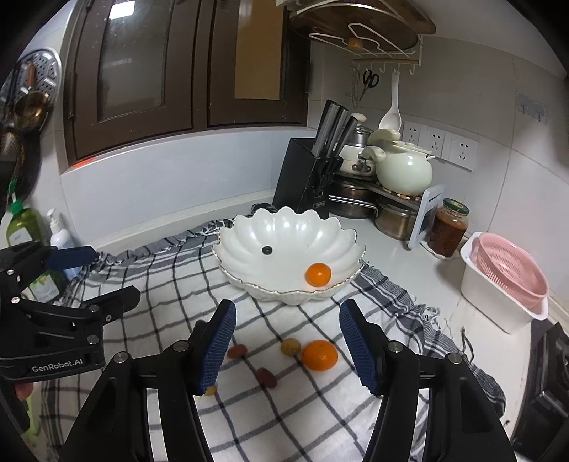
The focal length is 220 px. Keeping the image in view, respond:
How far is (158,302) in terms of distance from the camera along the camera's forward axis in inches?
13.28

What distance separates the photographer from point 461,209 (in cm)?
42.3

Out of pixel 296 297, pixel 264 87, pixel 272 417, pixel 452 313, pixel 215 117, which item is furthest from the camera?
pixel 264 87

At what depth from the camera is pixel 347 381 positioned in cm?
24.4

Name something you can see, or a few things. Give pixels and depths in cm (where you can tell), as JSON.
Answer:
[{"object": "white tub", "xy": [490, 301]}, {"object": "white scalloped bowl", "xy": [284, 234], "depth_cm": 50.8}, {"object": "black knife block", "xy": [305, 177], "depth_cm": 49.9}, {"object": "sauce jar", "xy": [448, 227], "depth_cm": 45.4}, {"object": "blueberry", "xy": [267, 250], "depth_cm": 46.2}]

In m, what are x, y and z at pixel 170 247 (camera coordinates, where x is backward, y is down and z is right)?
(-0.483, 0.006, -0.289)

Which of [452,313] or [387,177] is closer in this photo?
[452,313]

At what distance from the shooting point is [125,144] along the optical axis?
395mm

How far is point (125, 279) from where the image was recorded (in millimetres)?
378

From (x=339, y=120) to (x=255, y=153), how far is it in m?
0.265

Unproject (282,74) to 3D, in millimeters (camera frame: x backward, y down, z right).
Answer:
(-557, -555, -19)

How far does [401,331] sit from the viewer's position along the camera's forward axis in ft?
1.010

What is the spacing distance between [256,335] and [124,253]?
387 mm

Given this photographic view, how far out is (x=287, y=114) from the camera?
0.637 m

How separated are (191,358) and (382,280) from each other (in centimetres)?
41.2

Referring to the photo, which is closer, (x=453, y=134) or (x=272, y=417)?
(x=272, y=417)

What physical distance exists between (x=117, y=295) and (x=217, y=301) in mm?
251

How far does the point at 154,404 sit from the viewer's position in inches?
7.34
